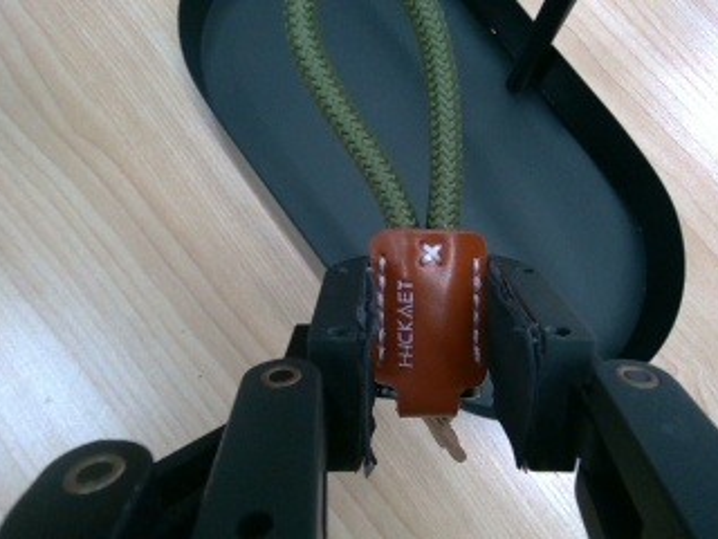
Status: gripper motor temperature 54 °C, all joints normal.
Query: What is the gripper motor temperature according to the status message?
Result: 54 °C
Query: If I'm looking through this camera, how far away is the point at (591, 122)? Measure in cm. A rough figure will do. Just the number.
Result: 24
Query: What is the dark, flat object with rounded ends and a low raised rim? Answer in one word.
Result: Tray
Query: Tell me the distance from the viewpoint to the point at (124, 355). Measure in cm. A rough figure will do. Just the number.
Result: 25
Query: Which one is more distant from the lens: the point at (667, 315) or the point at (313, 373)?
Result: point at (667, 315)
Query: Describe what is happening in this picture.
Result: A black gripper is holding a brown leather piece attached to a loop of green braided cord. Behind it, a dark oval tray sits on a light wood-grain surface.
Query: How much distance separates the camera from the dark oval tray @ (645, 239)? Measure in cm. A rough figure will do. Just the number.
Result: 24
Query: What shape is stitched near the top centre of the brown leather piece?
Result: A small white X is stitched there.
